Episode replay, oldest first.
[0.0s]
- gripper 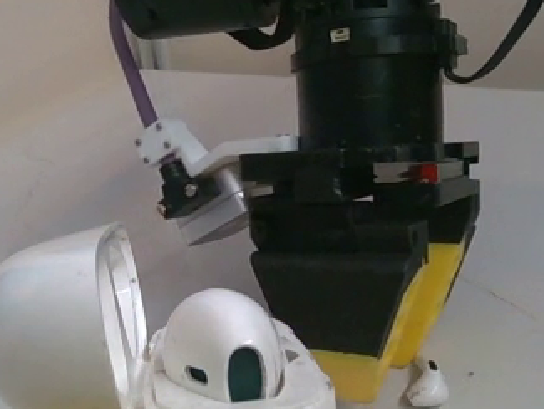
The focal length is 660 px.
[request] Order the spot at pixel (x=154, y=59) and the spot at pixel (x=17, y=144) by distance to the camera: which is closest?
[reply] the spot at pixel (x=17, y=144)
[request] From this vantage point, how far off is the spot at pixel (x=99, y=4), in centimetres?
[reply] 77 cm
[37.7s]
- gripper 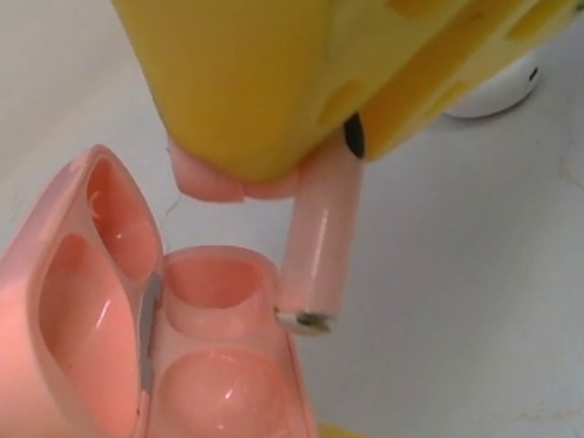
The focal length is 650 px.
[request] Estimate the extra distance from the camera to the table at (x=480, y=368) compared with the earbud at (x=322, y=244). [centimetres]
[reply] 15 cm
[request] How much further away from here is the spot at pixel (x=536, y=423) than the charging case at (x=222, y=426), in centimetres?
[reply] 12 cm
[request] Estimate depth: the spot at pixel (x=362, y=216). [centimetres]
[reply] 30 cm
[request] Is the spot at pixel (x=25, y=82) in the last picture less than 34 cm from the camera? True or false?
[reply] false
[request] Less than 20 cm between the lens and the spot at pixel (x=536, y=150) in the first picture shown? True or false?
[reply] false
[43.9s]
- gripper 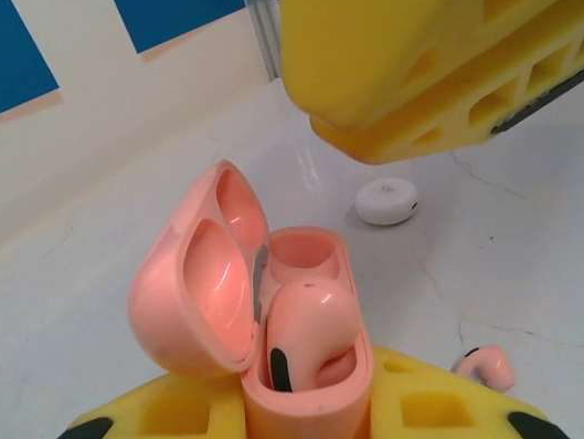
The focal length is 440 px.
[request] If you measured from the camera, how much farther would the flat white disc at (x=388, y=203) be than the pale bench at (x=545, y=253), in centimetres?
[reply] 6 cm
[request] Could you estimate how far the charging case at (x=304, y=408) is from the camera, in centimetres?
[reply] 7 cm
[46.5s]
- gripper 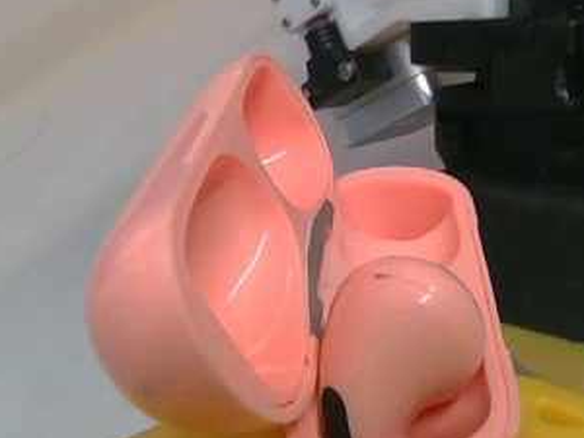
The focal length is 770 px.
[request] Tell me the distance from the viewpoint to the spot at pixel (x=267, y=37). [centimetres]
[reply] 52 cm
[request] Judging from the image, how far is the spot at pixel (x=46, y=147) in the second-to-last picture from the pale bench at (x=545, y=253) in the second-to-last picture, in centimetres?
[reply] 55 cm
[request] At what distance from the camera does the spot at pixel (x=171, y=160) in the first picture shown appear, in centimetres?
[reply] 29 cm
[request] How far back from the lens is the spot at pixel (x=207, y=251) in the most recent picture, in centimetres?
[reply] 7 cm
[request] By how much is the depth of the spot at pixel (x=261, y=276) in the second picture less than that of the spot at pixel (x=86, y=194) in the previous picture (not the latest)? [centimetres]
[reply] 47 cm
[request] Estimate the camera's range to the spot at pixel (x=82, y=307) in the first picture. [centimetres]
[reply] 6 cm
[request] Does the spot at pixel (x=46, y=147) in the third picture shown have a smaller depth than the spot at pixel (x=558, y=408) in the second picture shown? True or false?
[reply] false
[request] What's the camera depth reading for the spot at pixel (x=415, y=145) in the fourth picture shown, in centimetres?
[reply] 36 cm
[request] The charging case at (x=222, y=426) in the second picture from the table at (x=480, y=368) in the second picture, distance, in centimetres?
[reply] 16 cm
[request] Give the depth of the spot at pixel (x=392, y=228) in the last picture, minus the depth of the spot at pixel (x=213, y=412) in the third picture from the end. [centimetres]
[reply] 4 cm
